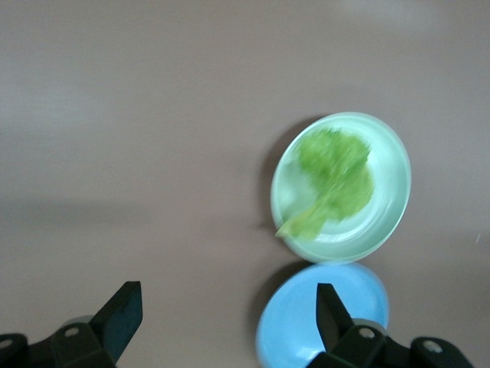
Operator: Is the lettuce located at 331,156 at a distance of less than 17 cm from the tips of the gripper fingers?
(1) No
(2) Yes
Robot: 1
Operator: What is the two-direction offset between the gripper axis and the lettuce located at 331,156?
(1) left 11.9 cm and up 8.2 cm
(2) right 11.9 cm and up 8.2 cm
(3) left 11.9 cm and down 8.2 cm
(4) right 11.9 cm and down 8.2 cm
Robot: 2
